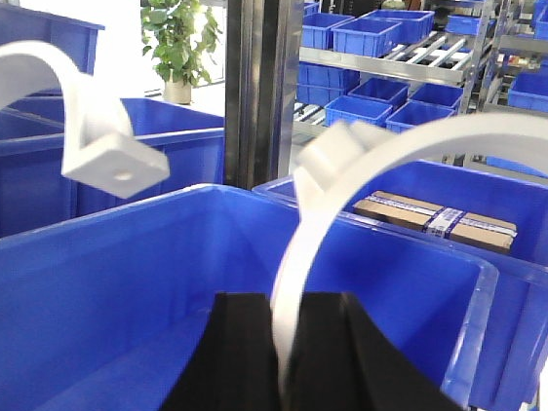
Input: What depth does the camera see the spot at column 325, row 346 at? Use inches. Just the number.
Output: 4
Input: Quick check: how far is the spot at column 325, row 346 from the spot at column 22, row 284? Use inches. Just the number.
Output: 14
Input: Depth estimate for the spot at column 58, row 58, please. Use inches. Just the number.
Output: 9
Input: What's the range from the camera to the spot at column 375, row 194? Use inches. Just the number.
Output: 36
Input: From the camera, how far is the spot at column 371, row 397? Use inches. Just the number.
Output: 3
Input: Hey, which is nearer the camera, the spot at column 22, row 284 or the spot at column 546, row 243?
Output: spot at column 22, row 284
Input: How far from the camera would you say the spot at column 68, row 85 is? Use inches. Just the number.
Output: 8
